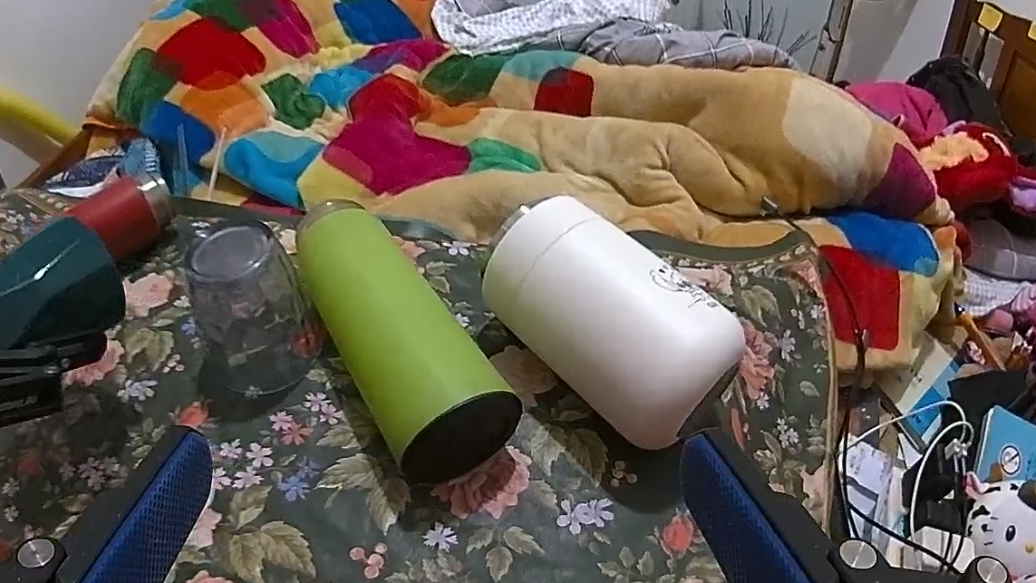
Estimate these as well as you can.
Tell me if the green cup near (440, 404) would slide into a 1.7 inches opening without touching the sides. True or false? false
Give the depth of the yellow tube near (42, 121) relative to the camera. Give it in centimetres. The camera is 118.8 centimetres from the yellow tube near (42, 121).
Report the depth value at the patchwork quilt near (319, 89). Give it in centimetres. The patchwork quilt near (319, 89) sits about 82.2 centimetres away.
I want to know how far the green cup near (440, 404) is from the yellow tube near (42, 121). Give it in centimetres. Estimated: 150.9 centimetres.
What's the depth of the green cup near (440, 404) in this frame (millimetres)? 234 millimetres or so.
